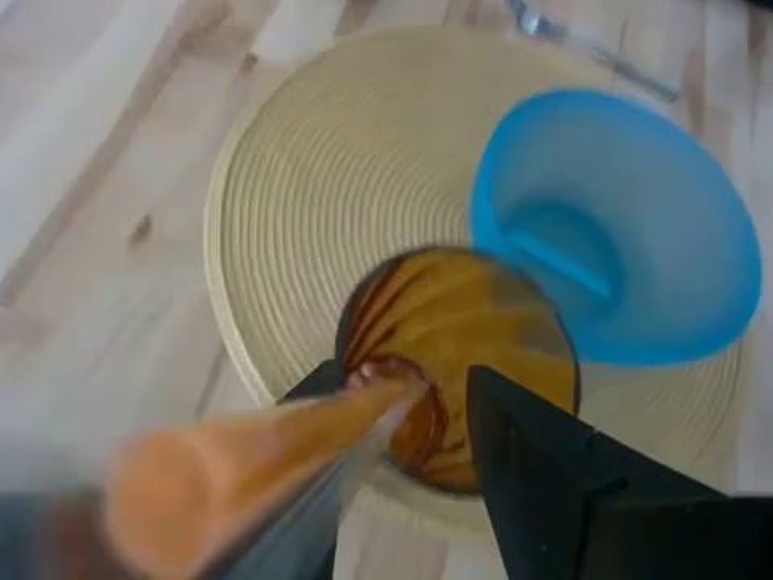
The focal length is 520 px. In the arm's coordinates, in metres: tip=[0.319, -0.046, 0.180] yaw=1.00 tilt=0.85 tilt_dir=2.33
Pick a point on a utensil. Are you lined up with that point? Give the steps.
Utensil: pixel (240, 456)
Spot straight below the gripper: (296, 486)
Gap right in the image ≈ -0.035 m
Gap up in the image ≈ -0.021 m, after correcting for the viewing angle (in raw pixels, the point is above the landing spot)
Image right, in the arm's axes = (cos(yaw), sin(yaw)) = (cos(1.00), sin(1.00)) = (0.540, 0.841)
Image up, in the arm's axes = (-sin(yaw), cos(yaw)) = (-0.841, 0.540)
Move = gap right × image right + gap up × image up = -0.035 × (0.540, 0.841) + (-0.021) × (-0.841, 0.540) = (-0.001, -0.041) m
New position = tip + move = (0.319, -0.046) + (-0.001, -0.041) = (0.318, -0.087) m
Distance to move = √((-0.001)² + (-0.041)²) = 0.041 m
Lined up (within 0.02 m)? 0.041 ≥ 0.02, so no
